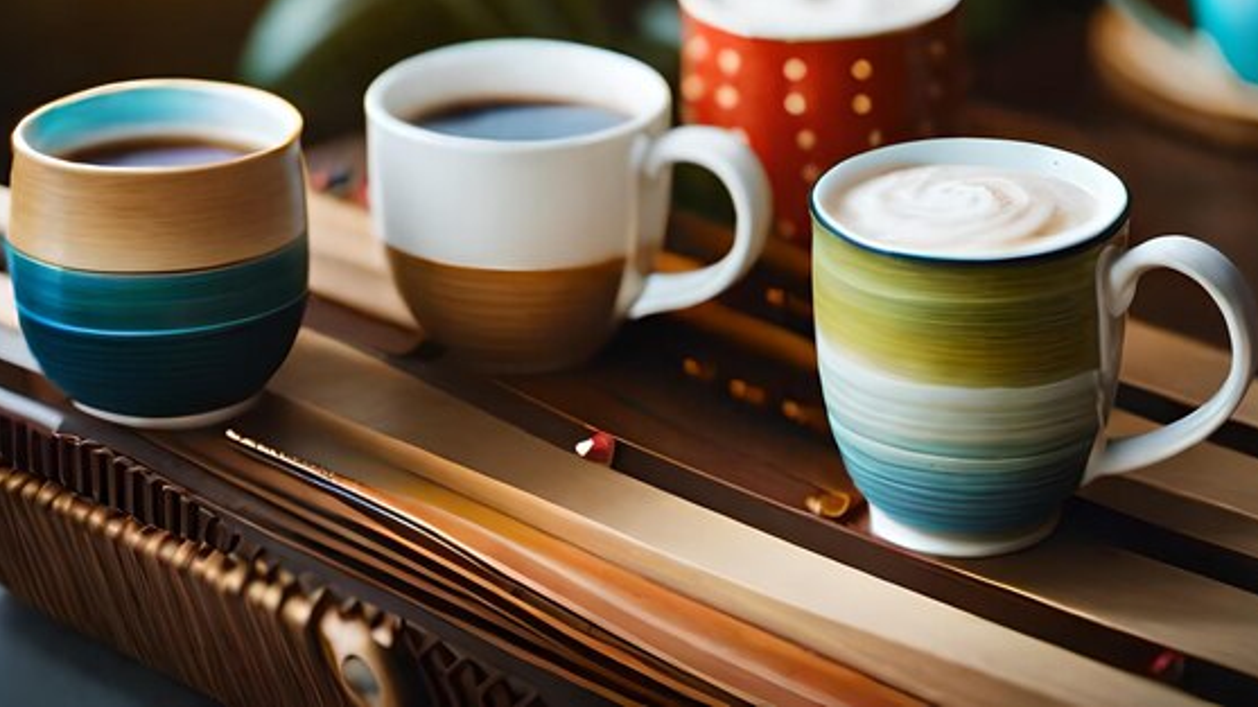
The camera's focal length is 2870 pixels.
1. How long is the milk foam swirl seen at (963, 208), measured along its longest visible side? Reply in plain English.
The estimate for the length of the milk foam swirl seen at (963, 208) is 70 mm.
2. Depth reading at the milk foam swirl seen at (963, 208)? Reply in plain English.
The z-distance from the camera to the milk foam swirl seen at (963, 208) is 757 mm.
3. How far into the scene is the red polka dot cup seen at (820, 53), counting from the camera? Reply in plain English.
The distance from the camera to the red polka dot cup seen at (820, 53) is 896 mm.
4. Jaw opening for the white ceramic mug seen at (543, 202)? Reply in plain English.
The white ceramic mug seen at (543, 202) is roughly 118 mm across.
